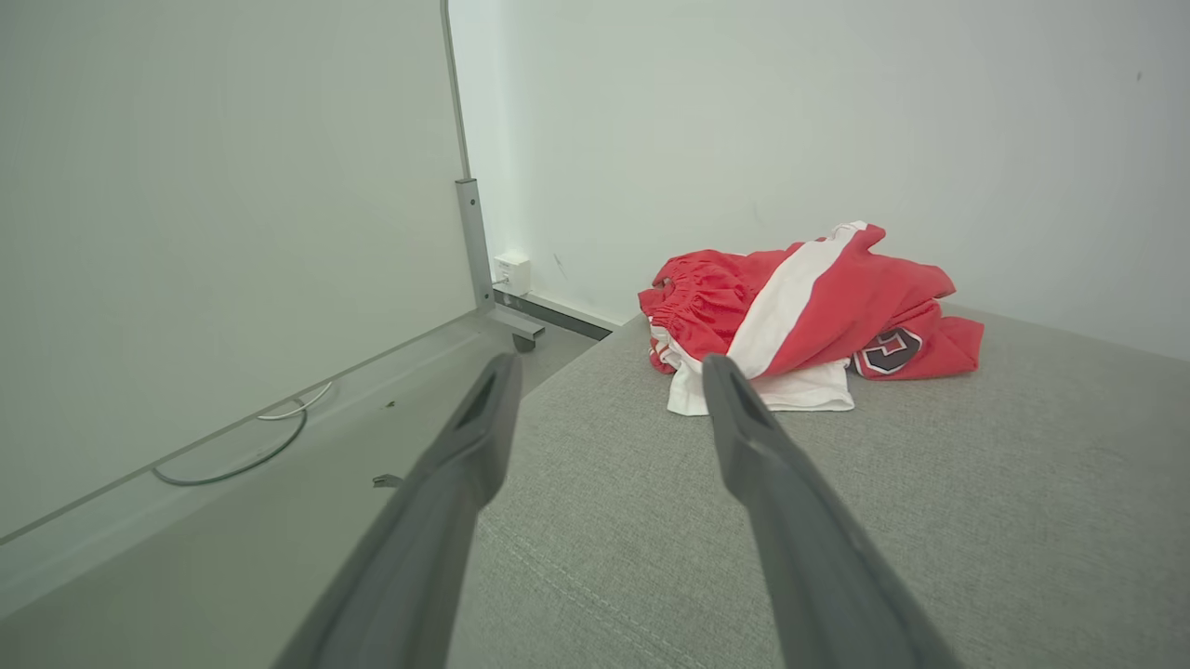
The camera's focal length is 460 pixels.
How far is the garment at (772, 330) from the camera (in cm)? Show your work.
True span: about 21.6 cm
Opposite edges: (650, 353), (936, 300)
Apparent span = sqrt((936 - 650)^2 + (353 - 300)^2) = 291 px
Distance from the camera = focal length * true span / apparent span = 460 * 21.6 / 291 = 34.1 cm
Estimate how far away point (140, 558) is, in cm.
60.0
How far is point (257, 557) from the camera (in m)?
0.612
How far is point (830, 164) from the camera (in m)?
0.647
